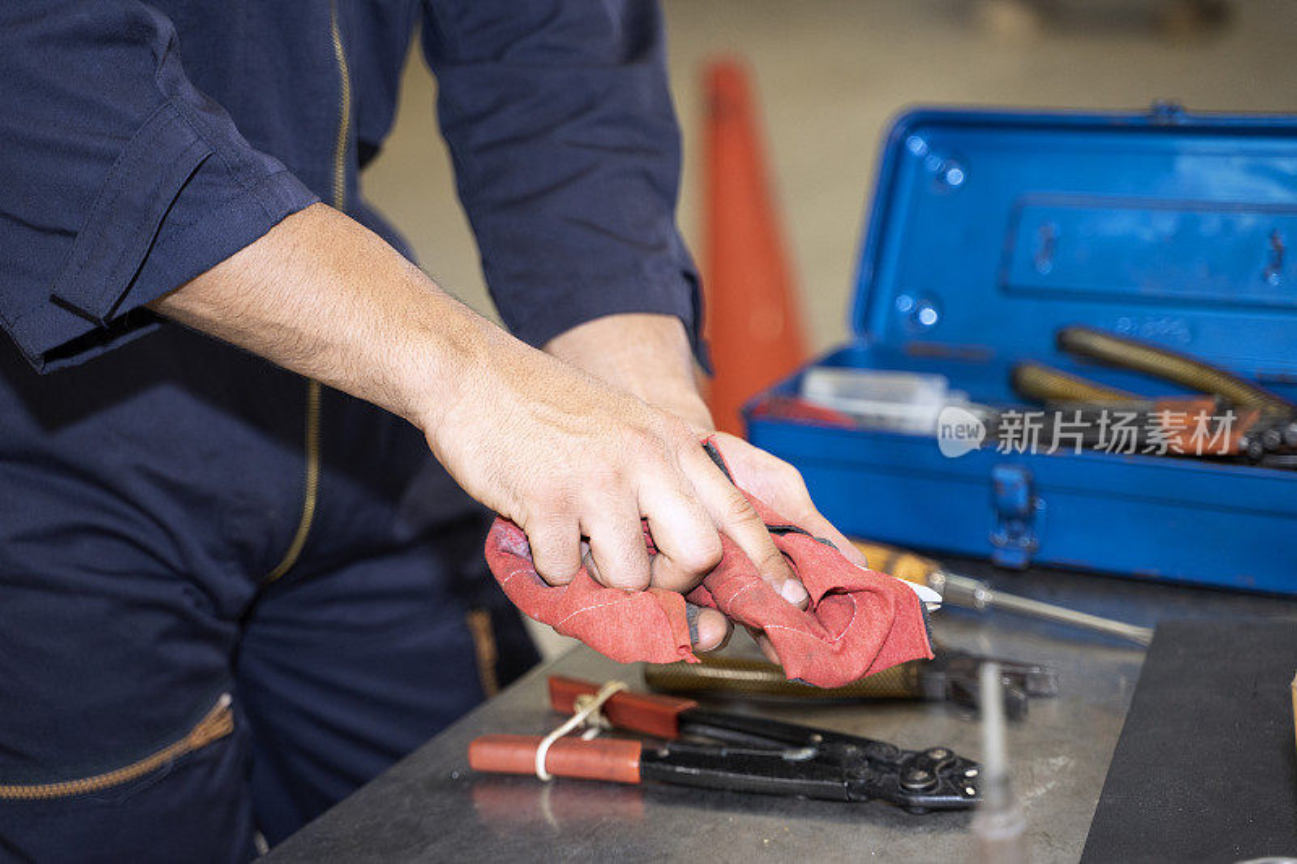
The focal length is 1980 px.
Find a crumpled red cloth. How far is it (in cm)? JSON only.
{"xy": [736, 589], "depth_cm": 94.4}
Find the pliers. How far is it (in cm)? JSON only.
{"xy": [736, 756], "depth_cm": 101.7}
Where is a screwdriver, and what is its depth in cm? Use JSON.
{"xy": [988, 595], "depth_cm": 118.3}
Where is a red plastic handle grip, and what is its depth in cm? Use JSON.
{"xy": [558, 756], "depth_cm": 102.9}
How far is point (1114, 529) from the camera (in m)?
1.223
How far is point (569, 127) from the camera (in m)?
1.205
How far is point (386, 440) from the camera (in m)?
1.238
